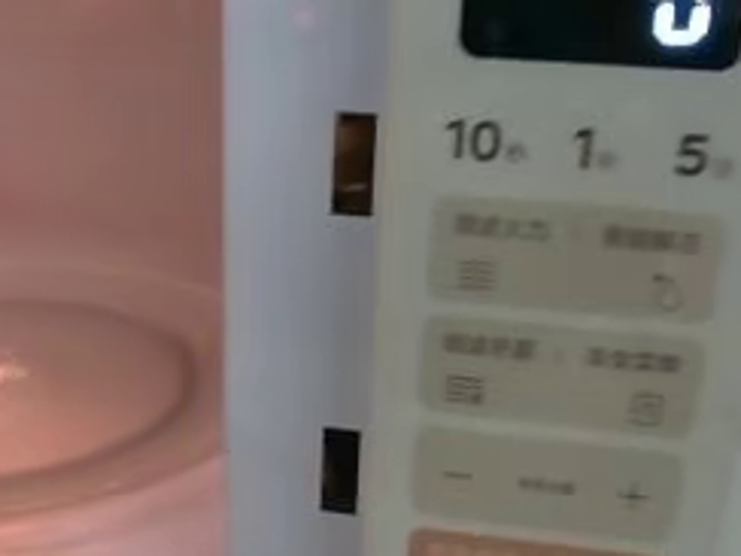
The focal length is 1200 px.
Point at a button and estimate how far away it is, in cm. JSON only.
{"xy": [545, 484], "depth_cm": 26.7}
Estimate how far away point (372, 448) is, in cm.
27.4
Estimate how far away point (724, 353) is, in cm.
24.6
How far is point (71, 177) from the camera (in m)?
0.591
